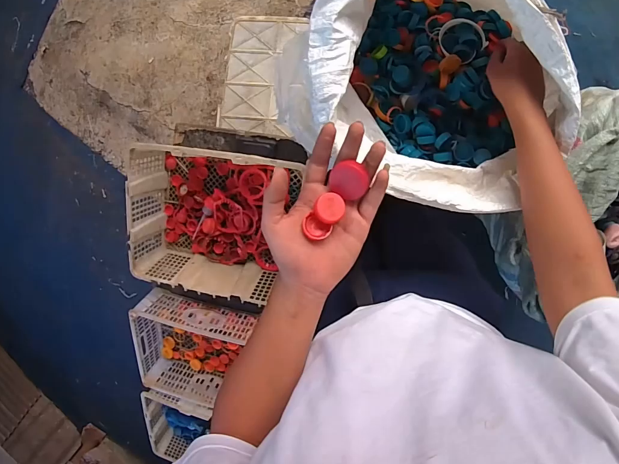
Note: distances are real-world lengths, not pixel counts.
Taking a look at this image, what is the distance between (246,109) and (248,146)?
15.7 centimetres

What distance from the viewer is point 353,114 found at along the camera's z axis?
0.565m

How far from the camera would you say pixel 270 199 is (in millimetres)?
364

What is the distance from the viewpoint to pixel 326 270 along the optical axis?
0.381 m

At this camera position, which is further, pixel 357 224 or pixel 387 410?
pixel 357 224

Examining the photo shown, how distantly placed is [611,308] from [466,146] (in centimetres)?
36.0

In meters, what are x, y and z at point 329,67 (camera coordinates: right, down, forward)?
(0.017, -0.175, 0.370)

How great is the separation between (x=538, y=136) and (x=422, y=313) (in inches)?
10.09

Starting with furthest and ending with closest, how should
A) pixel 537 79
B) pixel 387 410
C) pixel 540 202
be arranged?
pixel 537 79
pixel 540 202
pixel 387 410

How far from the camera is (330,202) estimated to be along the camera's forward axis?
36.3 centimetres

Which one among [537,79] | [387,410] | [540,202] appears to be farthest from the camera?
[537,79]

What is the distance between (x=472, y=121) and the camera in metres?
0.570

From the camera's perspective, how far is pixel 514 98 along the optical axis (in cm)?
39.6

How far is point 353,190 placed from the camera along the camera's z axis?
0.363m

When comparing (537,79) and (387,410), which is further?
(537,79)

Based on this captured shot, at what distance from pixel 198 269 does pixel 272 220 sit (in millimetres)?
667

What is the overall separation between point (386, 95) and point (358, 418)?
510mm

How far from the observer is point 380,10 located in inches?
22.46

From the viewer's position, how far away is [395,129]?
588 millimetres

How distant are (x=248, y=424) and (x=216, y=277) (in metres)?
0.591

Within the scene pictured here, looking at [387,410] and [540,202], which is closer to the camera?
[387,410]

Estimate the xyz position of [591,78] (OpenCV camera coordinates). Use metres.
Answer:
(1.158, -0.641, 1.110)

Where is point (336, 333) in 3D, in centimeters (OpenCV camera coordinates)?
(2.6, 10.9, 38.7)
